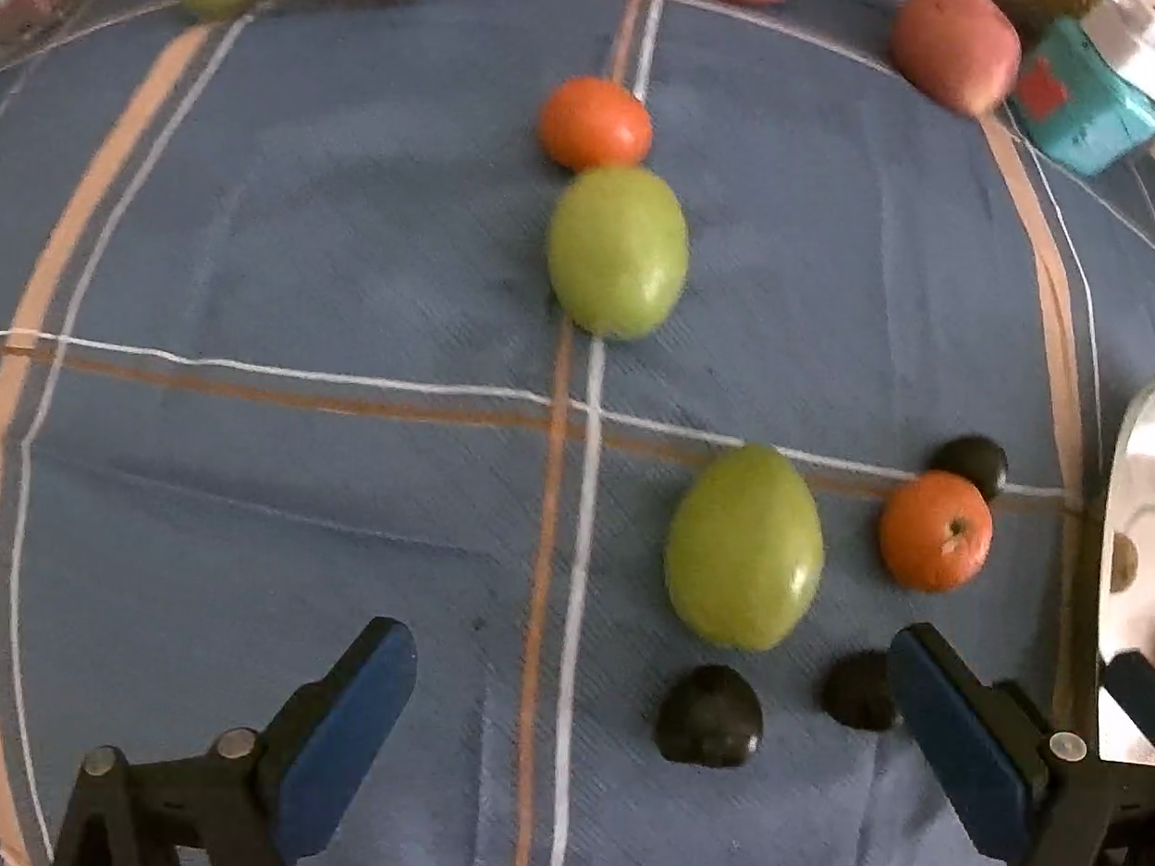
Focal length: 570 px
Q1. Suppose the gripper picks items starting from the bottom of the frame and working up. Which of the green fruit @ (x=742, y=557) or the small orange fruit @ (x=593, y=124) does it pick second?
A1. the small orange fruit

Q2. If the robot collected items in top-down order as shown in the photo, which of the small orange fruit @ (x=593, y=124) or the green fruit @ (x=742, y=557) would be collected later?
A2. the green fruit

